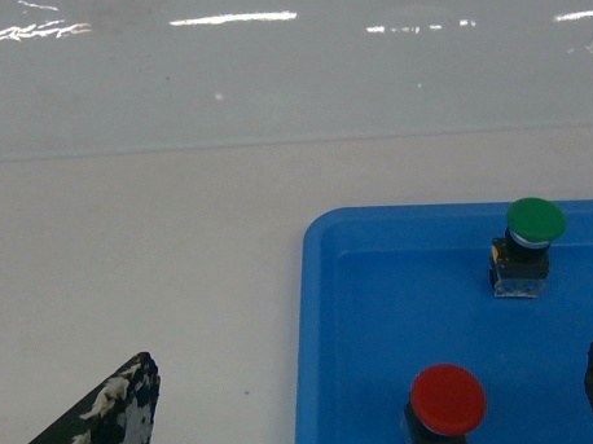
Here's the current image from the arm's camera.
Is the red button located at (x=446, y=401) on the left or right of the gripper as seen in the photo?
right
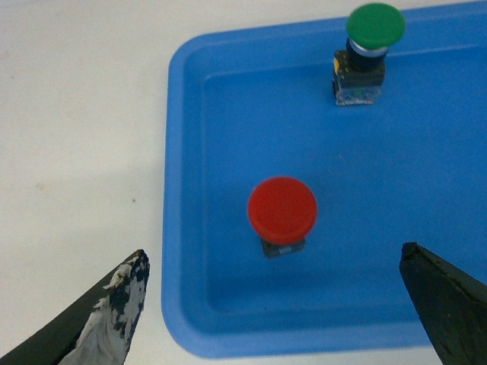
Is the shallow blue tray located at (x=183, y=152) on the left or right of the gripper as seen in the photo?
left
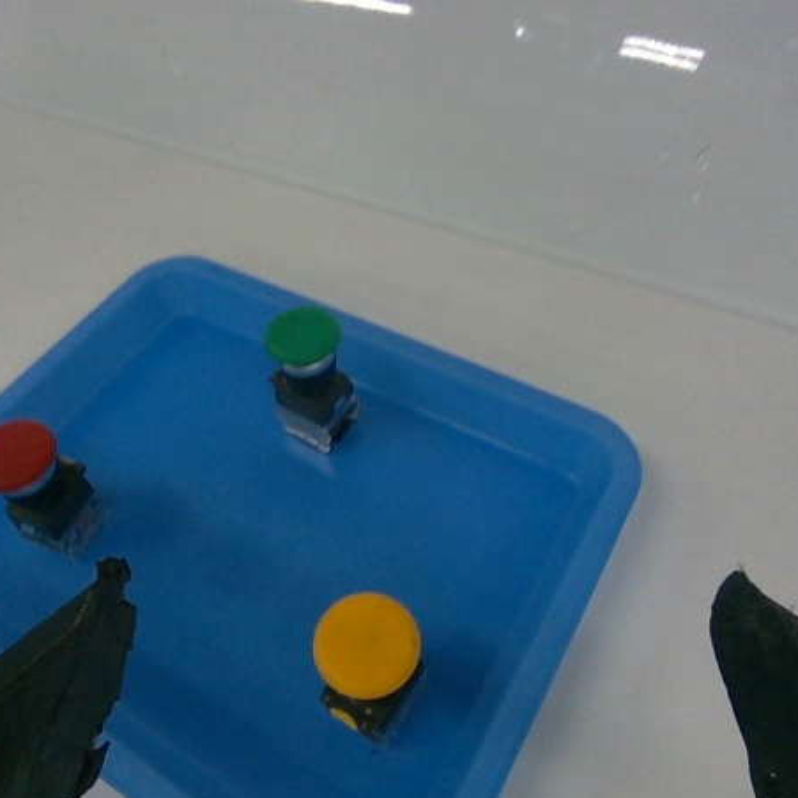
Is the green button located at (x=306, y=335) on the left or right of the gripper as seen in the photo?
left
